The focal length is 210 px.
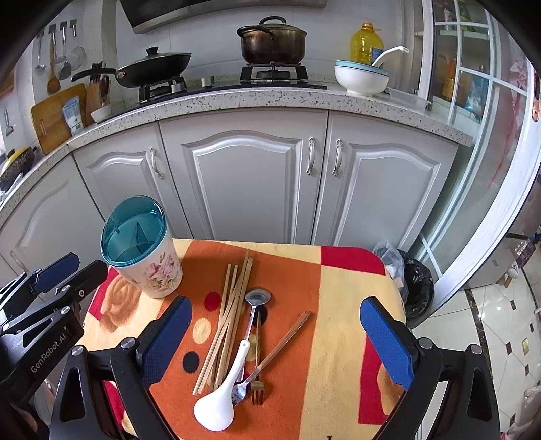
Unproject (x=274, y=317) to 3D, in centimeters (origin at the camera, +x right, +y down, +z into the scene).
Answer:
(0.3, 11.8, 30.2)

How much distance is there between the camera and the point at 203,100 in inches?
14.89

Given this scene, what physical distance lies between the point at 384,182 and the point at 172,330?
62.9cm

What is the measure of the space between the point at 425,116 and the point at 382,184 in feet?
0.826

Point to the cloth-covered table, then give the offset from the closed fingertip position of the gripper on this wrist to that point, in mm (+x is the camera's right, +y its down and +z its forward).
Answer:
(342,288), offset (117, 45, 204)

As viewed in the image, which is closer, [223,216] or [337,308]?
[337,308]

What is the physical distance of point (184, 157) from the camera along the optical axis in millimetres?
517

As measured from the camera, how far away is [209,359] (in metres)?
0.252

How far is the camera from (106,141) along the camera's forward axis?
1.466 ft

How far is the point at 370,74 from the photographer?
1.077ft

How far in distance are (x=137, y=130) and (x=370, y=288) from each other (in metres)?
0.687

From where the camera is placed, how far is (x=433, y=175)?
1.610ft

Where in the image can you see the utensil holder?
[142,247]

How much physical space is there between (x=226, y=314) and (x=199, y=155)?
0.427 meters

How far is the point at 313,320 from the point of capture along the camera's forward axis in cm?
29.7

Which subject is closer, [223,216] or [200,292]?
[200,292]

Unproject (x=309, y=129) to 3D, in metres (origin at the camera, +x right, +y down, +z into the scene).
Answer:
(0.091, -0.269, 0.450)

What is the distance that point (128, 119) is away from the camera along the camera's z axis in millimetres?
393

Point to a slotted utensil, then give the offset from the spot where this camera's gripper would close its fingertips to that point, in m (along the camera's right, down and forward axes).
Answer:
(239, 393), offset (-0.044, 0.166, 0.091)
